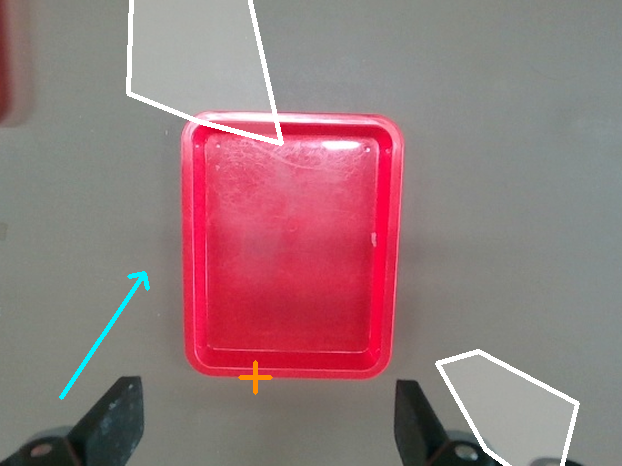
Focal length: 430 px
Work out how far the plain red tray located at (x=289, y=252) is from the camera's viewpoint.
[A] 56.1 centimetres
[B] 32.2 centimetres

A

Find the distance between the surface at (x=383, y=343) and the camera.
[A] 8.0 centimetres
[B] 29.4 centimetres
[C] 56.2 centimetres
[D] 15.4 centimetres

C

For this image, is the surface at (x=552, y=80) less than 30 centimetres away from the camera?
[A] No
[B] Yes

A

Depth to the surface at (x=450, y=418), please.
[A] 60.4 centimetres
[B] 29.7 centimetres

A

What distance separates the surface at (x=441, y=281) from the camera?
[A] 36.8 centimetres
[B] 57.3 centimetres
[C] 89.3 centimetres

B

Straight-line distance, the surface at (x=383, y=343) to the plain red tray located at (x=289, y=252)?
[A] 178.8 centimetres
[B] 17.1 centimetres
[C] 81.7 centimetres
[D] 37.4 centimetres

B

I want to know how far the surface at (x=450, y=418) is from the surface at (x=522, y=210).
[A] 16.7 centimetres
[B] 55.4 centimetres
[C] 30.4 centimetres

C

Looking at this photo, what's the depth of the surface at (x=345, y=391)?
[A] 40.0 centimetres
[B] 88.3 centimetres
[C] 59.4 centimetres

C

